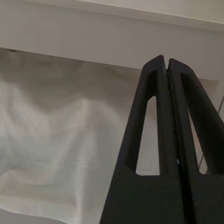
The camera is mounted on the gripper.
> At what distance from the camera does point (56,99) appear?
Point (56,99) sits 78.6 cm from the camera.
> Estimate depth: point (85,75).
The photo places point (85,75) at a depth of 81.6 cm.
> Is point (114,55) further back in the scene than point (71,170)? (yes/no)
No
